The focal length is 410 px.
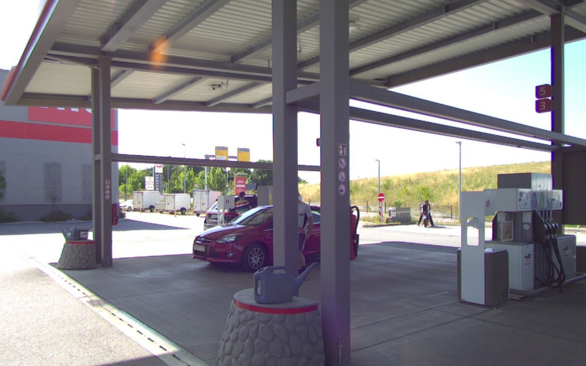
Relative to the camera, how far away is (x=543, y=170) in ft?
24.6

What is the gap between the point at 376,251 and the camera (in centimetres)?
1289

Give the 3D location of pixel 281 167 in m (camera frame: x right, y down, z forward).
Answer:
(-0.13, -0.16, 4.30)

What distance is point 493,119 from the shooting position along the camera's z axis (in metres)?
5.85

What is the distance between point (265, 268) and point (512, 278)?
4755 millimetres

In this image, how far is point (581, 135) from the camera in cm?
816

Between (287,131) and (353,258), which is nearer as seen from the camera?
(287,131)

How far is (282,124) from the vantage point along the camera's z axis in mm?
4266

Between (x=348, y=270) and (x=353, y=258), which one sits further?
(x=353, y=258)

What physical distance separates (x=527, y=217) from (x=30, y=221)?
26.6 metres

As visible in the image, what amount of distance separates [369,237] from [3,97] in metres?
15.0

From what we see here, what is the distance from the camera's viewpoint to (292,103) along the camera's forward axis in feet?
14.3

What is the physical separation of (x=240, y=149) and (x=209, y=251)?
2227 inches

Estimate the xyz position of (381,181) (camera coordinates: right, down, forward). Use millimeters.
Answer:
(13553, -95, 65781)

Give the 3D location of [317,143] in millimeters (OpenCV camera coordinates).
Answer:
(862, -1386, 15284)

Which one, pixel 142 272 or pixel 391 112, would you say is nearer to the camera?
pixel 391 112

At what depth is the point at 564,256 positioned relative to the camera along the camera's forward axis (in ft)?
26.1

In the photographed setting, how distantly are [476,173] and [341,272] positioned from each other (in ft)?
184

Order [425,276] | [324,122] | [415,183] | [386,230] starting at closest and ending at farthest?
[324,122]
[425,276]
[386,230]
[415,183]

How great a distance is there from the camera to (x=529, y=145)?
8712 mm

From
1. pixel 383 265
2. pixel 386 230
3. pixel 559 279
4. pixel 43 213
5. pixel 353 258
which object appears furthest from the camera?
pixel 43 213

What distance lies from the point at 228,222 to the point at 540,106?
7669 millimetres

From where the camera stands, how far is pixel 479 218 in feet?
20.8
